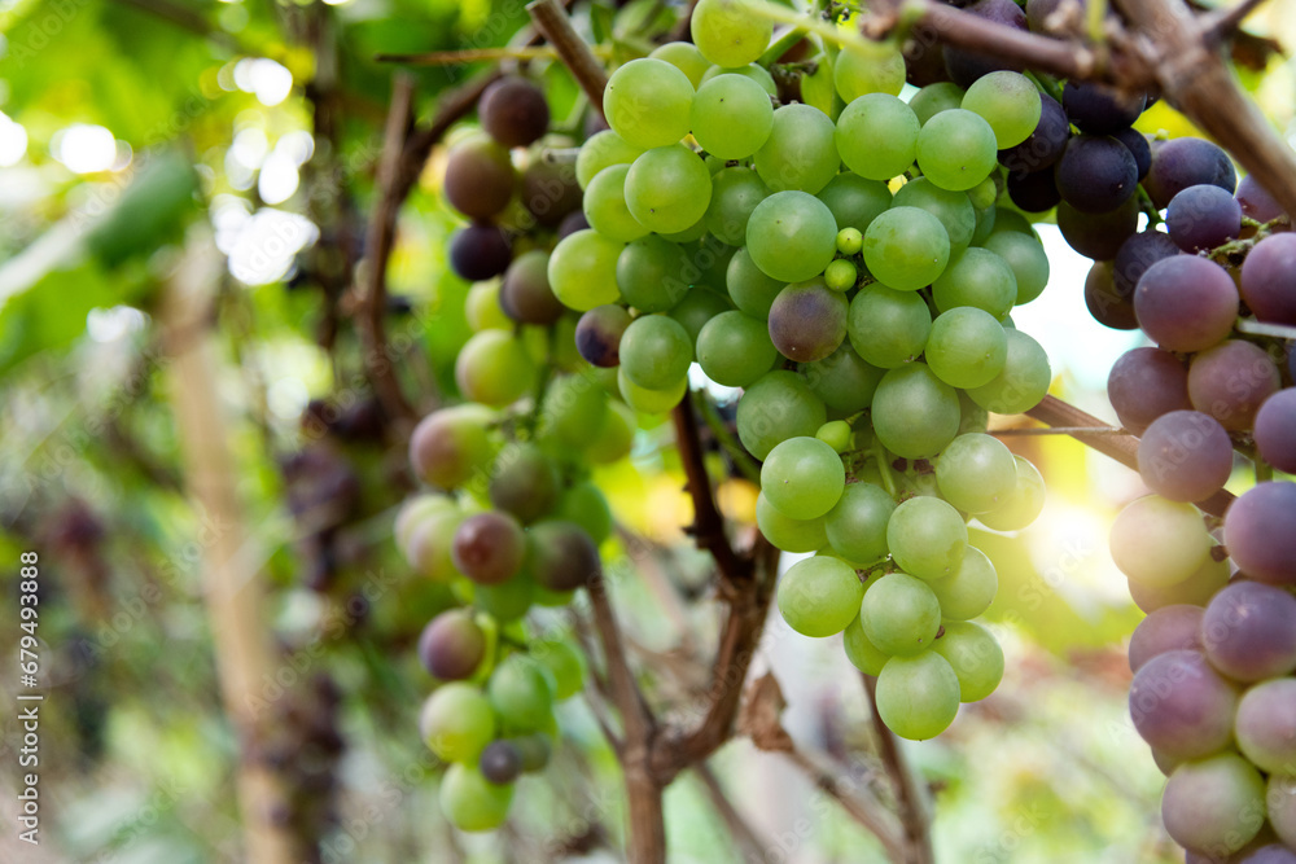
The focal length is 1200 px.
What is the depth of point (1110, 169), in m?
0.220
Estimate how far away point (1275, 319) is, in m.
0.200
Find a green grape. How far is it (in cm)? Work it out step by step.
Location: (1159, 542)
Endpoints: (1111, 539), (1209, 544)
Span in the image = √((1209 - 1111)² + (544 - 539)²) = 98 px
Physical span ≈ 1.7 cm
Distance = focal length × physical span / span in the image = 1200 × 1.7 / 98 = 20.8 cm
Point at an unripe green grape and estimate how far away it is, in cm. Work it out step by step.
Location: (915, 412)
Endpoints: (900, 367), (929, 457)
Span in the image = √((929 - 900)² + (457 - 367)²) = 95 px
Physical span ≈ 1.7 cm
Distance = focal length × physical span / span in the image = 1200 × 1.7 / 95 = 21.5 cm
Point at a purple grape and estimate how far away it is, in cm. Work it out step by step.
Location: (1186, 303)
Endpoints: (1134, 298), (1237, 308)
Span in the image = √((1237 - 1134)² + (308 - 298)²) = 103 px
Physical span ≈ 1.8 cm
Distance = focal length × physical span / span in the image = 1200 × 1.8 / 103 = 21.0 cm
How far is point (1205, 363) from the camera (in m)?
0.208
